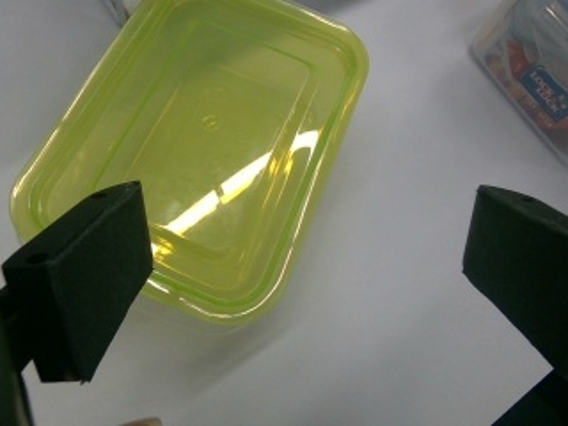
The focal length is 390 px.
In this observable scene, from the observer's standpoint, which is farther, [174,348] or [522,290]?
[174,348]

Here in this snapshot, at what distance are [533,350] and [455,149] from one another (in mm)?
119

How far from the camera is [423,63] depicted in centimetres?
25.1

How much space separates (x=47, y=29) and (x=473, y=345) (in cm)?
29.4

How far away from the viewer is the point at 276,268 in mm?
149

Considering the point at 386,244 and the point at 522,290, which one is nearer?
the point at 522,290

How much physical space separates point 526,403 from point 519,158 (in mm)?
140

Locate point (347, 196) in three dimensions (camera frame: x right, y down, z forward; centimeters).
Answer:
(3.5, -0.9, 21.4)

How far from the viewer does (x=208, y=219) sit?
7.48 inches

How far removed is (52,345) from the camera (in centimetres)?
6.9

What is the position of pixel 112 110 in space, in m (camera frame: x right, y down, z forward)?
(-0.074, -0.044, 0.165)

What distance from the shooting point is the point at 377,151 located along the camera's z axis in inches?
8.88

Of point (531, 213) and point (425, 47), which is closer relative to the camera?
point (531, 213)

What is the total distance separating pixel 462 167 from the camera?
23.0cm

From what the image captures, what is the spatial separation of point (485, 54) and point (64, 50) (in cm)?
25.7

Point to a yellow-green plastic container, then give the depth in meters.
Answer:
[199, 151], 0.206 meters

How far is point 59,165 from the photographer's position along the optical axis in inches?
5.91

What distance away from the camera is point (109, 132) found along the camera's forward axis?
16.4cm
